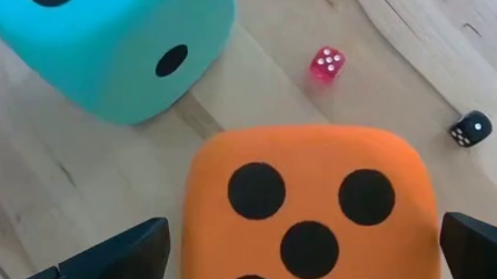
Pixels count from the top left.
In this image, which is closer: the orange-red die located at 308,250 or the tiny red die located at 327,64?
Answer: the orange-red die
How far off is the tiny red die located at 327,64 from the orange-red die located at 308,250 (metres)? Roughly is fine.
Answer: approx. 0.11 metres
